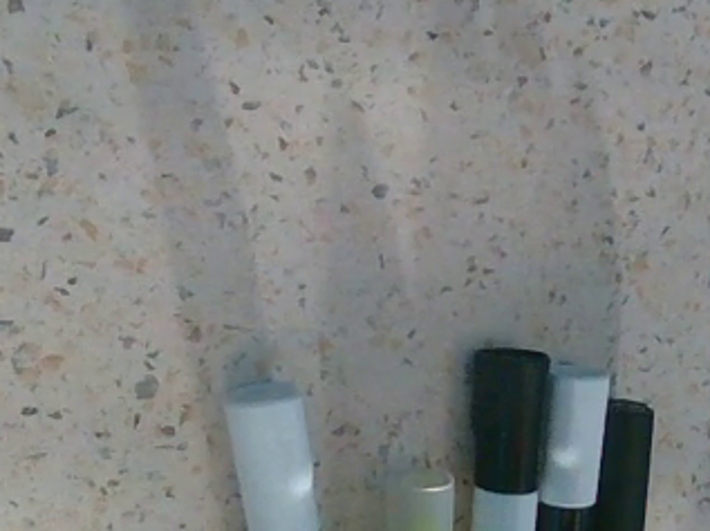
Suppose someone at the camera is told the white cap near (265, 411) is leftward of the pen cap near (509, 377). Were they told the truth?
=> yes
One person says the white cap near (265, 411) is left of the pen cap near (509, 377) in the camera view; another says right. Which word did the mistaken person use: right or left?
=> right
